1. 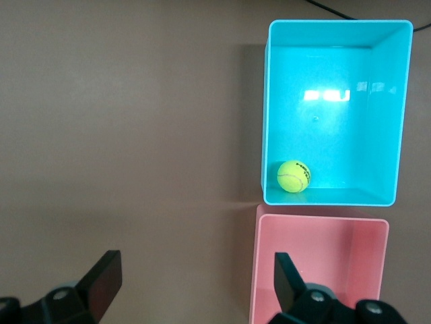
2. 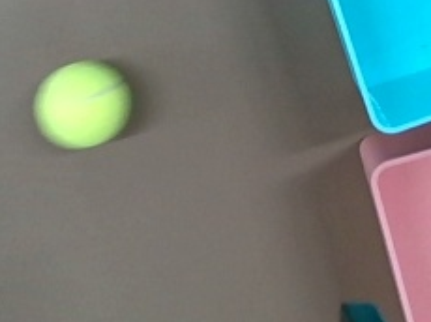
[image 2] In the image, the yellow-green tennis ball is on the left.
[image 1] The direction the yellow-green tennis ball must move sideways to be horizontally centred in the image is left.
